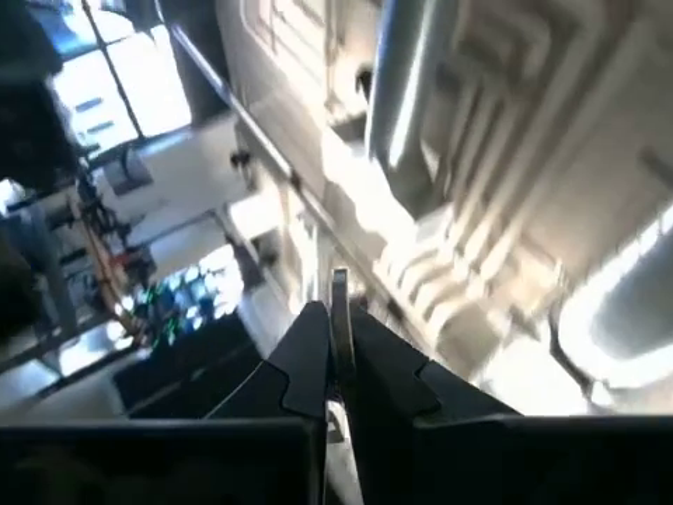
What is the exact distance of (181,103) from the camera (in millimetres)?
4591

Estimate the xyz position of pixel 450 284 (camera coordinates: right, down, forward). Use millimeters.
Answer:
(862, 239, 3575)

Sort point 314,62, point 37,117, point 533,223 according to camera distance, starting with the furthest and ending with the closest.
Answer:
point 314,62, point 533,223, point 37,117

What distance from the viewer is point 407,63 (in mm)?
2501

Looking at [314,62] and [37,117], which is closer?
[37,117]

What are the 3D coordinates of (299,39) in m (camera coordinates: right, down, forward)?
(-0.311, -1.751, 3.737)

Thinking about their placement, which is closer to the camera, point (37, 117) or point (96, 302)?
point (37, 117)

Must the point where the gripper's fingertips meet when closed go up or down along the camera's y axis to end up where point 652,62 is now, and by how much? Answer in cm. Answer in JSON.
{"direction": "up", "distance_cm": 79.4}

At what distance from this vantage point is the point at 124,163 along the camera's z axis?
4.140 m

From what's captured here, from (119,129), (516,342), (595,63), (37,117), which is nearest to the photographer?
(37,117)

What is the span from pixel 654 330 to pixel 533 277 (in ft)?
2.228

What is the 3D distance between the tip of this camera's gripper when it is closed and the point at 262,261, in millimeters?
4849

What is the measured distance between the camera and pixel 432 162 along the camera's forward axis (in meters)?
3.209

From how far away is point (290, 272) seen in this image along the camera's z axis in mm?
5102

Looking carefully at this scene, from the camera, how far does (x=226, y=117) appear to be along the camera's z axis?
5.013 meters

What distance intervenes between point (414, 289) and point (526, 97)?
1707 millimetres

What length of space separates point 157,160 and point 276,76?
56.08 inches

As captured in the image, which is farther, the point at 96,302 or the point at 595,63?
the point at 96,302

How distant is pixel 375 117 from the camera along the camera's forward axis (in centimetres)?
285.8

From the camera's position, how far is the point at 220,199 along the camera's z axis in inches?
186.32

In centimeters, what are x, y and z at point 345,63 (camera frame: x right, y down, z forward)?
(6.2, -140.3, 340.6)

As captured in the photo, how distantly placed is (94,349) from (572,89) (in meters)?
3.605

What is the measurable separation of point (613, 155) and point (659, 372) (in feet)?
3.719

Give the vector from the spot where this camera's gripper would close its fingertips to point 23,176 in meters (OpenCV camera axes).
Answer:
(-0.159, -0.057, 0.107)

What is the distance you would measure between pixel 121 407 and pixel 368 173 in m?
2.994

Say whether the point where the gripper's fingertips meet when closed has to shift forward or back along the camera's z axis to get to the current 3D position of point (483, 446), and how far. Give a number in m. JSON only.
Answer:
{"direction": "back", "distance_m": 0.065}

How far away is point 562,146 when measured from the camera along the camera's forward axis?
242.7 cm
